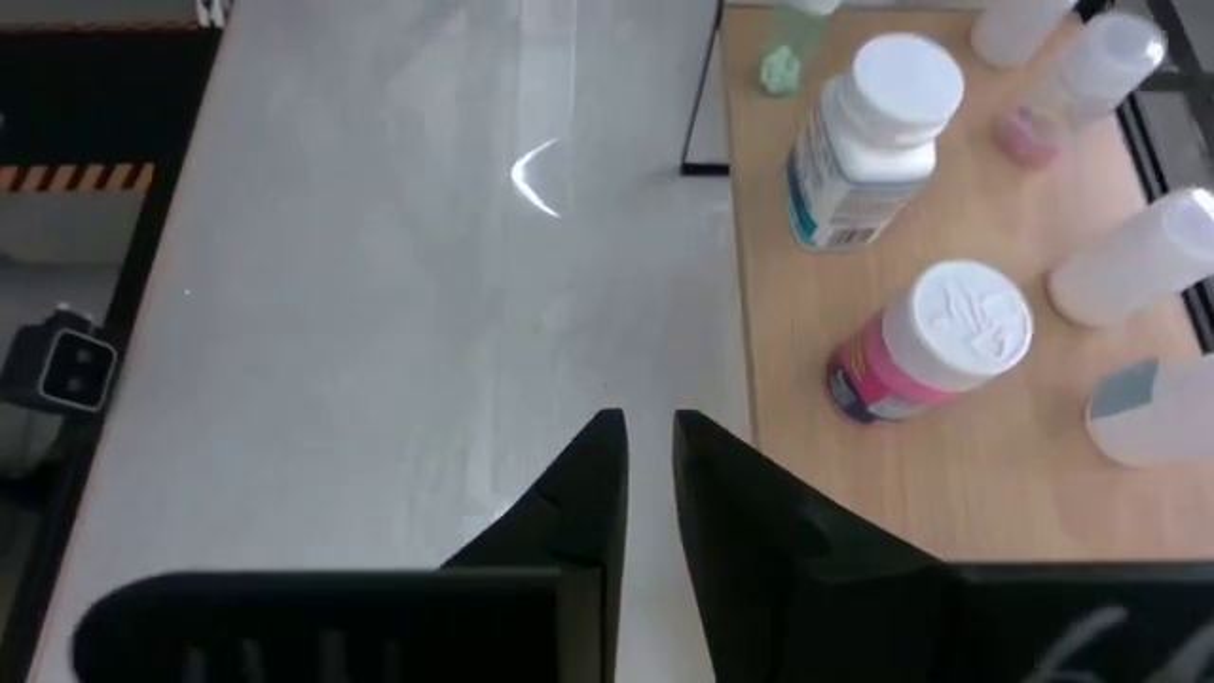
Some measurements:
Operator: Suppose the small pinkish bottle at [1114, 55] gets bumped rightward in the photo. Does that move it toward the centre?
Robot: no
Operator: In which direction, leftward or rightward from the camera, would a sideways sweep of the small white bottle at [862, 160] bring it into contact with the small pinkish bottle at [1114, 55]?
Robot: rightward
Operator: If the image's left-right axis were reversed, which side of the white-capped bottle at [1152, 399] would the small white bottle at [862, 160] be on: left or right?
Robot: right
